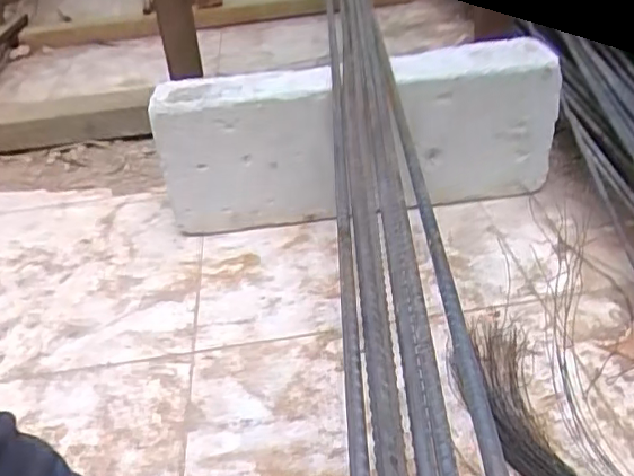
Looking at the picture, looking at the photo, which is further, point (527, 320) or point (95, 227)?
point (95, 227)

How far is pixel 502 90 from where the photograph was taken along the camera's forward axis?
82.8 centimetres

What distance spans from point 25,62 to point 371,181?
1893mm

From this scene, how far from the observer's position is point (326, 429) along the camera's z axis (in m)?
0.617

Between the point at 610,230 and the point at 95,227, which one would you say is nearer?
the point at 610,230

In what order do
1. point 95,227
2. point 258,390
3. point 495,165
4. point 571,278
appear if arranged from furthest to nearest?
point 95,227 → point 495,165 → point 571,278 → point 258,390

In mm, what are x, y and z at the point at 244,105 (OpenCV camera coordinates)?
(-92, -168, 814)

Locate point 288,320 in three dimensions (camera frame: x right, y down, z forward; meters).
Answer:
(-0.034, 0.098, 0.760)

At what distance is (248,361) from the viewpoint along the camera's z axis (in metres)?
0.708

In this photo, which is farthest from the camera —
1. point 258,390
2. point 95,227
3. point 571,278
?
point 95,227

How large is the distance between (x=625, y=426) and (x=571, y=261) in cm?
25.9

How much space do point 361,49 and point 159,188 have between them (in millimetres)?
424

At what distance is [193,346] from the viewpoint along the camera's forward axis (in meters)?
0.744

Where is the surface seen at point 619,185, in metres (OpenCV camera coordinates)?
(0.386, -0.067, 0.819)

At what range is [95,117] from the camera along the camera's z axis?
1.216 m

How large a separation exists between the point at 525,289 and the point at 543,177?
0.236m

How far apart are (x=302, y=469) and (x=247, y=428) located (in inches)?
3.07

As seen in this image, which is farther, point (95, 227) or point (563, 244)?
point (95, 227)

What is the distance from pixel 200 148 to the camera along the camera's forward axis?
0.846 metres

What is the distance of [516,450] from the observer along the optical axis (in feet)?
1.798

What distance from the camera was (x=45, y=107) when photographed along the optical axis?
141.0 centimetres

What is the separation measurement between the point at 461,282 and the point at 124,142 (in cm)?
81.1

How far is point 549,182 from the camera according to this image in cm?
94.2
